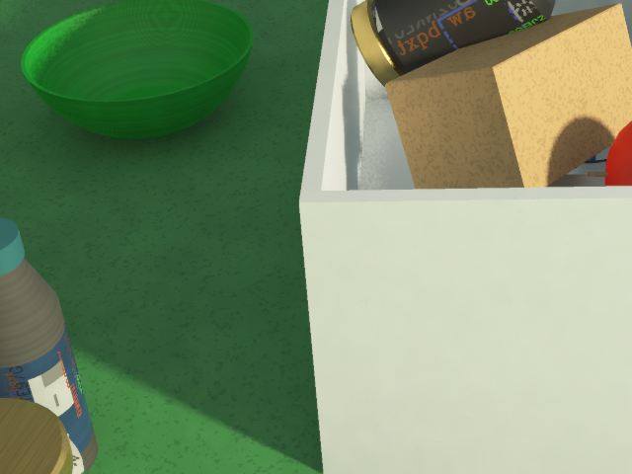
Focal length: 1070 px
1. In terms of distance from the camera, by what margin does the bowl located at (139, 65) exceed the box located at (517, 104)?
roughly 38.6 cm
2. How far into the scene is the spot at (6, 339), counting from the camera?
roughly 49.5 cm
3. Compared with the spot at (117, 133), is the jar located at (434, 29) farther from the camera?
nope
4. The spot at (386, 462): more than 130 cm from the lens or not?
nope
